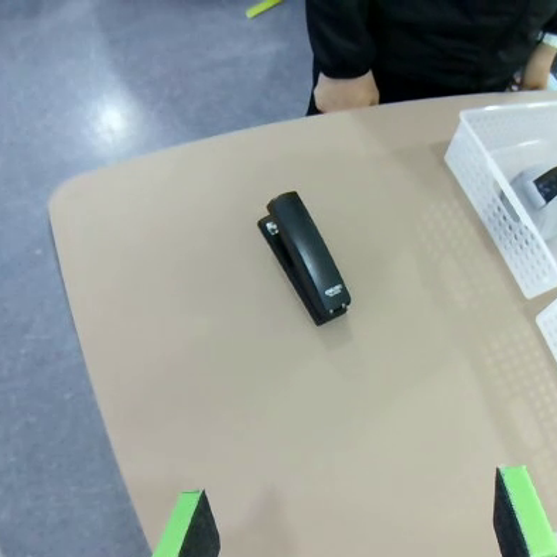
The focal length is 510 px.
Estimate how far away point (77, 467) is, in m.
1.24
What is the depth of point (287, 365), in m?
0.45
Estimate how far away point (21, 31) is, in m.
1.65
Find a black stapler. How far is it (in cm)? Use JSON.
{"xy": [306, 259], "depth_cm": 43.5}
